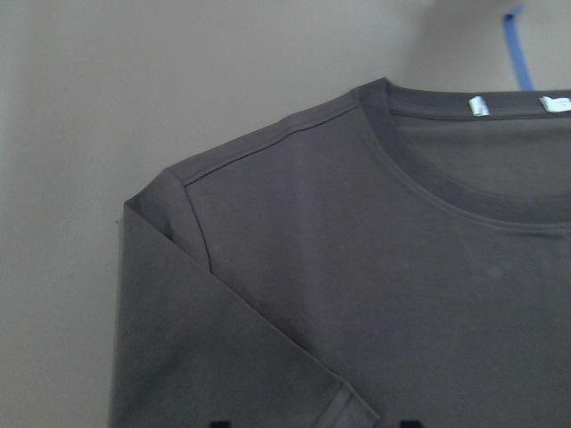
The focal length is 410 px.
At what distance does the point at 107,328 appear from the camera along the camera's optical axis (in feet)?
0.735

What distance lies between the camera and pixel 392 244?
0.244 meters

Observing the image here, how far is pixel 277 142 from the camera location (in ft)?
0.894

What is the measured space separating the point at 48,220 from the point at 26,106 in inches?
3.60

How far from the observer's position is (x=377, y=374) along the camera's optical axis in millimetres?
215

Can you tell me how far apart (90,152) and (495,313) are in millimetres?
263

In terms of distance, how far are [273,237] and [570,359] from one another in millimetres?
172

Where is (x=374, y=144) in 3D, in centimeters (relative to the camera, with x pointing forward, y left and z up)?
(27.2, -5.8, 4.8)

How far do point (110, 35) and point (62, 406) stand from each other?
253 millimetres

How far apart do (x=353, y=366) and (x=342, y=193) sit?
0.334ft

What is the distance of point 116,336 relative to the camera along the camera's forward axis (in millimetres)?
222

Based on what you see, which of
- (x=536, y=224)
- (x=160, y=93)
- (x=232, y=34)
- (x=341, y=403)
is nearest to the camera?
(x=341, y=403)

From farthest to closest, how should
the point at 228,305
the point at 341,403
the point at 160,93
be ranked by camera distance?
the point at 160,93 → the point at 228,305 → the point at 341,403

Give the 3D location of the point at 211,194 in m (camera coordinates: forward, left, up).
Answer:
(0.257, 0.046, 0.013)

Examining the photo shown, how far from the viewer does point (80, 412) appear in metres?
0.208

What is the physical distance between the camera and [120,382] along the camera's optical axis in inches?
8.39

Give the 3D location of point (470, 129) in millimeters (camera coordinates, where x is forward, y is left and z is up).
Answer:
(277, -123, 58)

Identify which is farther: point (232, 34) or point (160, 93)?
point (232, 34)

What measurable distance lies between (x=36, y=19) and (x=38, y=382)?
266mm

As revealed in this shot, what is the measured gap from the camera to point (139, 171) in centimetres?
26.3

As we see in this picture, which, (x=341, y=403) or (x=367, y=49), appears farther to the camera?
(x=367, y=49)

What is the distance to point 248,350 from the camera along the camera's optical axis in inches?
8.65
